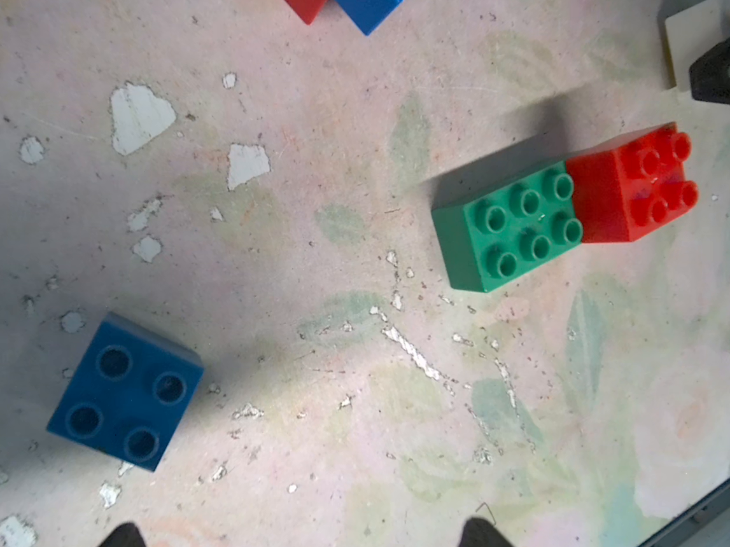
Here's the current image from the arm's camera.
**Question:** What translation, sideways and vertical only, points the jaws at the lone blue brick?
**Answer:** left by 1.9 inches, up by 0.4 inches

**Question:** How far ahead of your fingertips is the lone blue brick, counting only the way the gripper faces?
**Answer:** 1.2 inches

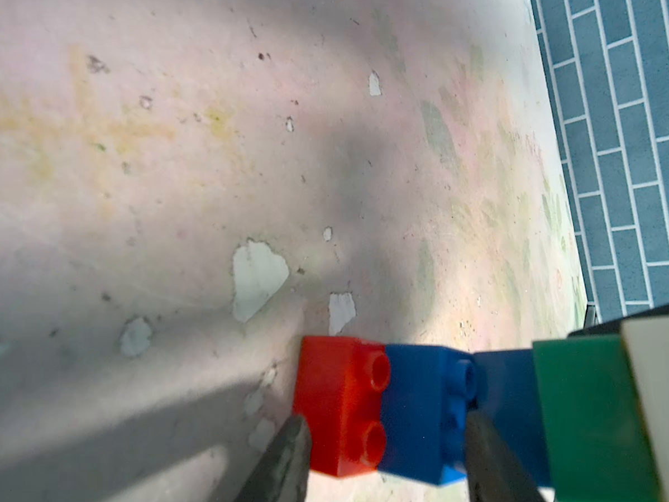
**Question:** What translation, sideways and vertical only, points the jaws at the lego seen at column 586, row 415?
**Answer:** right by 1.6 inches, up by 0.7 inches

